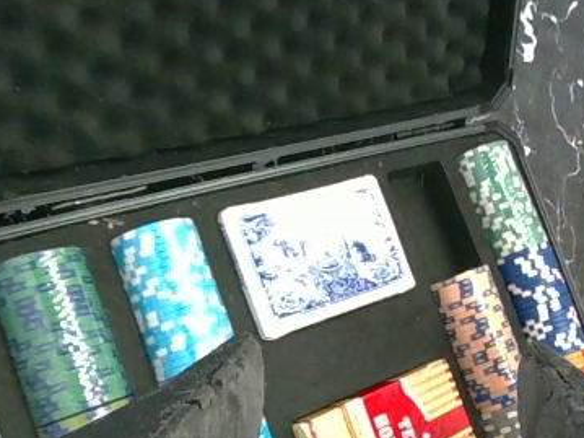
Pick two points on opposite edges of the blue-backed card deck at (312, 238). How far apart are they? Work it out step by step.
Actual size: about 6.4 cm
Edge pixels: (296, 194), (339, 313)
Size in the image = sqrt((339 - 296)^2 + (313 - 194)^2) = 127 px
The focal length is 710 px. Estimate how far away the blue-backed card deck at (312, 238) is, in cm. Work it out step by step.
Depth = focal length * actual size / size in the image = 710 * 6.4 / 127 = 35.8 cm
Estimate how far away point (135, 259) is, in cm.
30.8
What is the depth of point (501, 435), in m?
0.386
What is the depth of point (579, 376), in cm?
11.8
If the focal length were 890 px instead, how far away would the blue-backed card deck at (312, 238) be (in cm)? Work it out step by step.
Depth = focal length * actual size / size in the image = 890 * 6.4 / 127 = 44.9 cm
